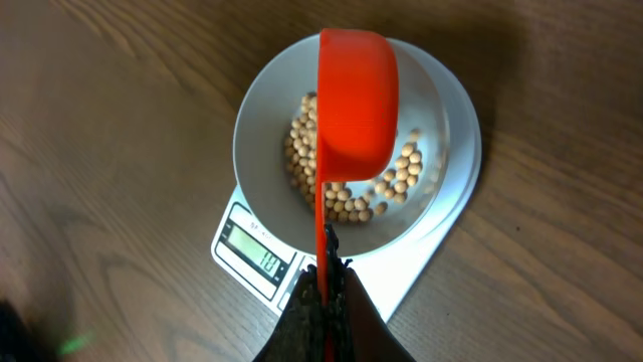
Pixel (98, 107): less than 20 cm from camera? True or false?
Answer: false
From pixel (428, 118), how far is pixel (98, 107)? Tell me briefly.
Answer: The direct distance between pixel (428, 118) and pixel (98, 107) works out to 36.4 cm.
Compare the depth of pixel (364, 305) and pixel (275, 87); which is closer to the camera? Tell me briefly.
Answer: Comparing pixel (364, 305) with pixel (275, 87), the nearer to the camera is pixel (364, 305).
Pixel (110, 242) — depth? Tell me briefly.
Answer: Pixel (110, 242) sits 35.7 cm from the camera.
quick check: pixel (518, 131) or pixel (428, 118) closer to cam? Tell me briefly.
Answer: Between pixel (518, 131) and pixel (428, 118), the one more in the foreground is pixel (428, 118).
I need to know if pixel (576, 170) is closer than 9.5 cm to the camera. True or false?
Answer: false
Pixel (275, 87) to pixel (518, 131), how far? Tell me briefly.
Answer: The distance of pixel (275, 87) from pixel (518, 131) is about 15.9 cm.
